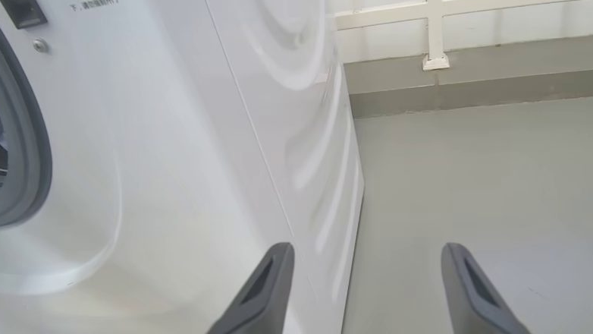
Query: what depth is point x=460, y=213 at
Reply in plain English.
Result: The range from the camera to point x=460, y=213 is 24.4 inches.
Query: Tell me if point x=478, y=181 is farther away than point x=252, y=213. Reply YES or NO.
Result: YES
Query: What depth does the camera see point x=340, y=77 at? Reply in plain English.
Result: Along the camera's viewing axis, point x=340, y=77 is 22.4 inches out.
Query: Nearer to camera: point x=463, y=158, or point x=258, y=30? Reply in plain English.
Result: When point x=463, y=158 and point x=258, y=30 are compared by distance to the camera, the closer is point x=258, y=30.
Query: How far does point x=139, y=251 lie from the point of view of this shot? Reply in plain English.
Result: From the lens, point x=139, y=251 is about 12.7 inches away.
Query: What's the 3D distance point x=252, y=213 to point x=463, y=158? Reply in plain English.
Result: The vector from point x=252, y=213 to point x=463, y=158 has a length of 24.3 inches.
